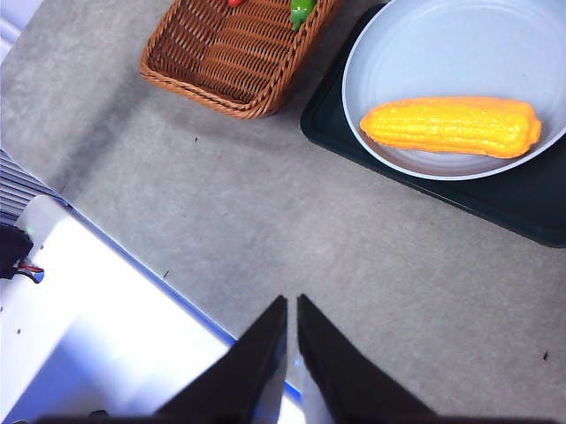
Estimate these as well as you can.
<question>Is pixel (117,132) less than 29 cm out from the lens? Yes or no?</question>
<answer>no</answer>
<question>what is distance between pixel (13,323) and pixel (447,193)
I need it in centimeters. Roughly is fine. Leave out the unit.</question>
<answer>52</answer>
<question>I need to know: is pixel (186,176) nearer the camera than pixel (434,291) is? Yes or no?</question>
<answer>no</answer>
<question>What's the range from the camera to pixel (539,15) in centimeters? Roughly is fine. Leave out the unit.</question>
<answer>33</answer>
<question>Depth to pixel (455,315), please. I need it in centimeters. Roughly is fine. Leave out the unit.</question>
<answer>31</answer>
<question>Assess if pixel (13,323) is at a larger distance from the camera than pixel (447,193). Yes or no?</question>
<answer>yes</answer>
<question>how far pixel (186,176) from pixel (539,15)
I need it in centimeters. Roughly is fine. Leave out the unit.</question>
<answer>37</answer>
